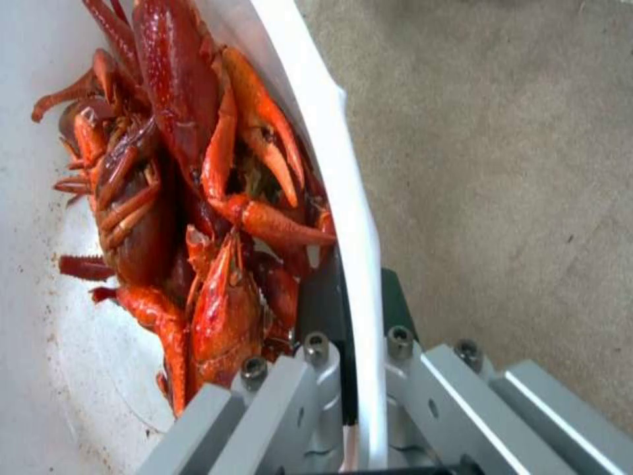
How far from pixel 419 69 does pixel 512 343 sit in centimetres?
44.9

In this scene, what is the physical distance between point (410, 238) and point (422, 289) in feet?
0.282

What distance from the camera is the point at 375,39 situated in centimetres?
70.4

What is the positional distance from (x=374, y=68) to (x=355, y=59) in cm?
5.0

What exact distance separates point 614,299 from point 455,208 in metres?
0.279

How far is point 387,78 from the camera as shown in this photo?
27.67 inches

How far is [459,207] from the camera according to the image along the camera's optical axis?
65.1 centimetres

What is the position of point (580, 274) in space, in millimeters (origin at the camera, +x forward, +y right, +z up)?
(569, 465, -45)

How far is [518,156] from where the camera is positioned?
1.934 ft

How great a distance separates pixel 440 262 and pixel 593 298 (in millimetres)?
255

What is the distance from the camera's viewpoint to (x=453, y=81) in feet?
2.111

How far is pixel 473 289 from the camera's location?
2.133 feet

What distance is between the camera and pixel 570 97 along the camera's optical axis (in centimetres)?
54.8

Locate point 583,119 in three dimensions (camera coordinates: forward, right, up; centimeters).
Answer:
(54.0, 44.6, 15.4)

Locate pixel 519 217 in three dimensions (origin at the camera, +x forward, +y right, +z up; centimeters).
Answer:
(59.5, 37.3, 3.2)

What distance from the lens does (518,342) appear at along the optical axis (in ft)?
1.993

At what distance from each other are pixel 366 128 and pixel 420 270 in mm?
267

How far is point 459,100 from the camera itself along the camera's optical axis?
63.9 cm
